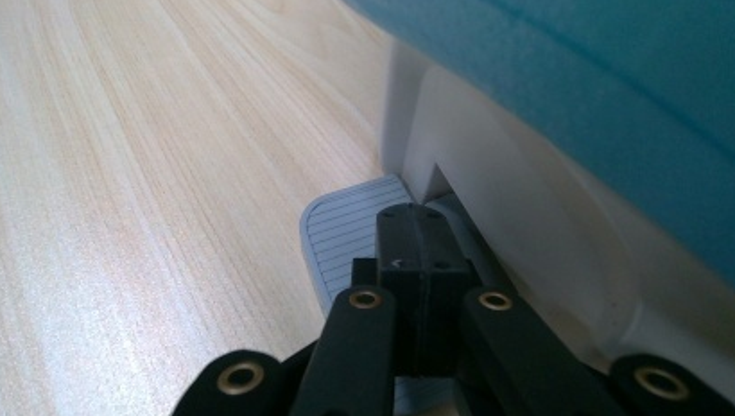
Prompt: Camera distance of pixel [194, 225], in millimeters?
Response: 126 mm

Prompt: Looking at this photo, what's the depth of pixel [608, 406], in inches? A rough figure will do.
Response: 2 in

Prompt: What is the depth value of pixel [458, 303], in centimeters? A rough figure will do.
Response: 7 cm

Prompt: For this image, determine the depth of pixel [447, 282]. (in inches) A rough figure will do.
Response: 3 in

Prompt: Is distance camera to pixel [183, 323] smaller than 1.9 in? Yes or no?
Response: No

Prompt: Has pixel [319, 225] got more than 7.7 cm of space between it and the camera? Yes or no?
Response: Yes

